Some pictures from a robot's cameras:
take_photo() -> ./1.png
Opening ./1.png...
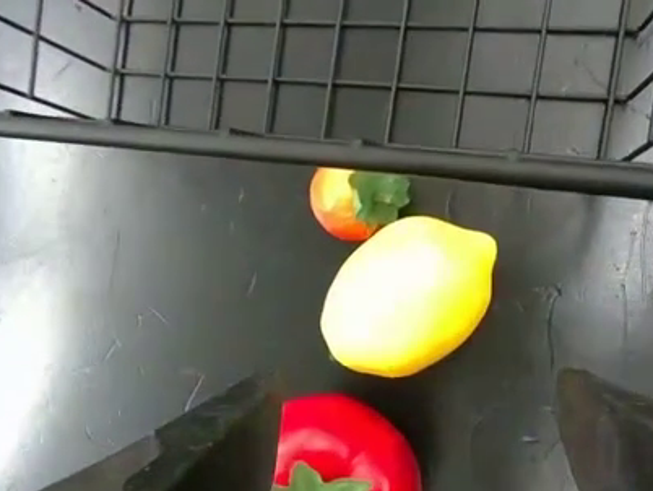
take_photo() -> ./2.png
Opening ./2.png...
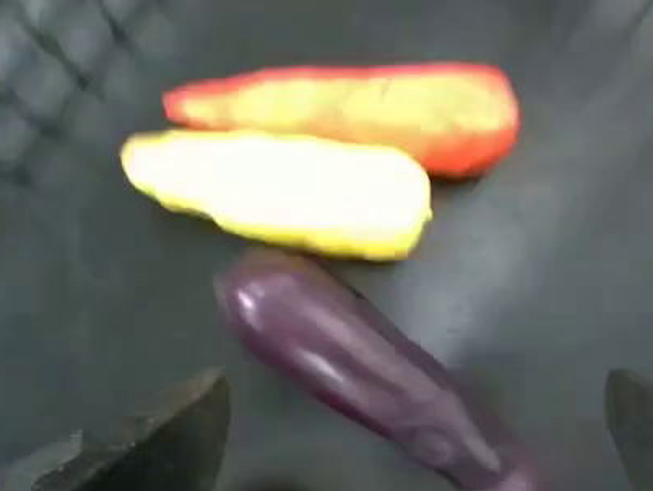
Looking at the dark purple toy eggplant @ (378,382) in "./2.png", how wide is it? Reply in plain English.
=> Something like 1.4 inches.
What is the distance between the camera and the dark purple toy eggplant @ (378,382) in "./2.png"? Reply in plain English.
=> 7.1 inches from the camera.
